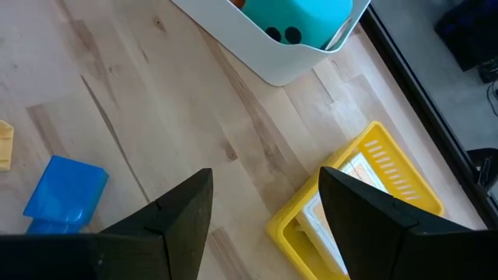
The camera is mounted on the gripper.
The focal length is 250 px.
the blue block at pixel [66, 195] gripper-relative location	12.4 centimeters to the left, 3.3 centimeters down and 3.8 centimeters forward.
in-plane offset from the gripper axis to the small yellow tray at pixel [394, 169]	13.7 centimeters to the right and 6.3 centimeters down.
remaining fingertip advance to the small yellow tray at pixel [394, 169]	13.2 centimeters.
